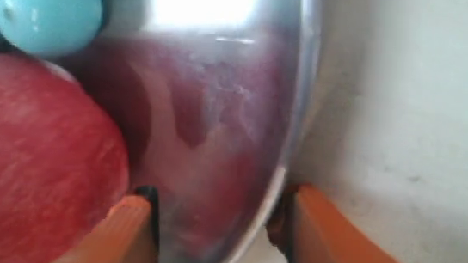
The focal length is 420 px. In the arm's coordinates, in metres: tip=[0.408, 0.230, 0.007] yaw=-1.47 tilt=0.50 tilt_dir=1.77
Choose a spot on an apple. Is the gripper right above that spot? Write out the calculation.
Apple: at (23, 175)
Going straight down, the gripper lands at: (245, 194)
Offset right in the picture: about -0.045 m
Offset up in the picture: about 0.016 m
Picture right, in the arm's axes = (cos(yaw), sin(yaw)) = (cos(-1.47), sin(-1.47)) = (0.101, -0.995)
Picture up, in the arm's axes = (-sin(yaw), cos(yaw)) = (0.995, 0.101)
Move = offset right * picture right + offset up * picture up = -0.045 * (0.101, -0.995) + 0.016 * (0.995, 0.101) = (0.011, 0.046) m
Goal = tip + move = (0.408, 0.230) + (0.011, 0.046) = (0.419, 0.276) m
Length of the move = sqrt(0.011^2 + 0.046^2) = 0.047 m
Lined up (within 0.02 m)? 0.047 >= 0.02, so no
